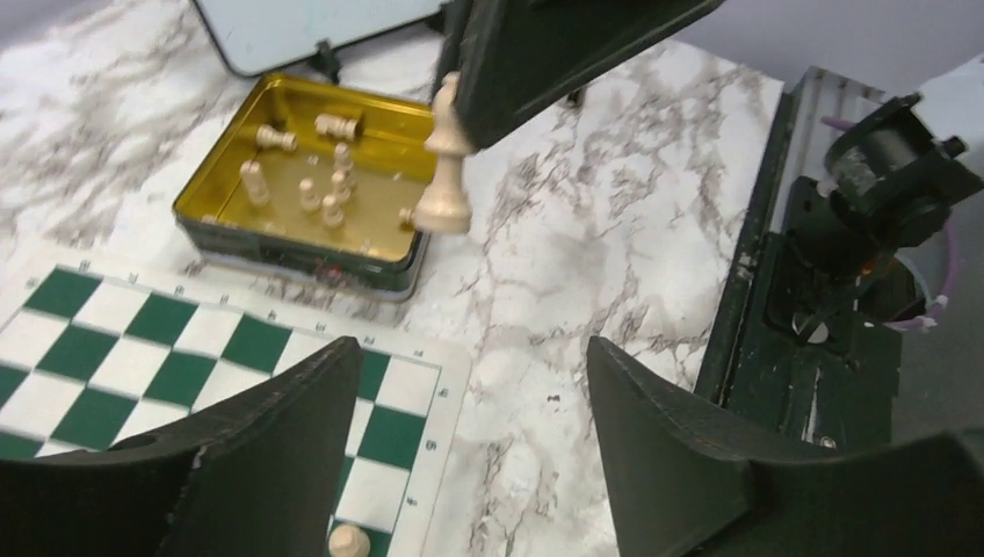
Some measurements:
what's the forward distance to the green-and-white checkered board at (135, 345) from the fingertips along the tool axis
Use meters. 0.109 meters.
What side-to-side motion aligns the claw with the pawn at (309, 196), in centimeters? Left by 14.2 centimeters.
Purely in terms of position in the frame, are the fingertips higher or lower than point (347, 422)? Higher.
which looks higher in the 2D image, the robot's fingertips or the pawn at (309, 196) The pawn at (309, 196).
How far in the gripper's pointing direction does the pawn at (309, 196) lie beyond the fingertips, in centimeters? 23.5 centimeters.
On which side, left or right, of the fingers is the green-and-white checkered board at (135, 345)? Left.
